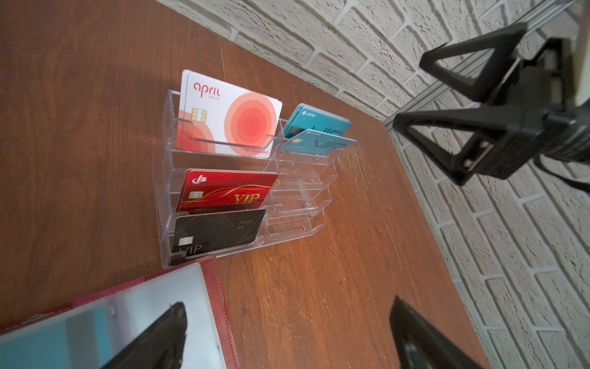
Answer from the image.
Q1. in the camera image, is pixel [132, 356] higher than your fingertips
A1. nope

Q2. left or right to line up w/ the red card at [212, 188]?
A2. left

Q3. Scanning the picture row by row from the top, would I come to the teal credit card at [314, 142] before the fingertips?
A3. yep

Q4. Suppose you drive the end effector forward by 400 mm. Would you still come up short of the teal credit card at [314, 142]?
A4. nope

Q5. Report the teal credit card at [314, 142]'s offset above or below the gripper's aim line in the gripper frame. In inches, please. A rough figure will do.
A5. 1 up

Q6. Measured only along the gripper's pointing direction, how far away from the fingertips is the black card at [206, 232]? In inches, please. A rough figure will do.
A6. 4

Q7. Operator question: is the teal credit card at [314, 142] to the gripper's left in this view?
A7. nope

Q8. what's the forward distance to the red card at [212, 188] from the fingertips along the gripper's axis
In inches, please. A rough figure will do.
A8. 4

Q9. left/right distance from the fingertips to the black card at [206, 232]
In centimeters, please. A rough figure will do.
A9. 7 to the left

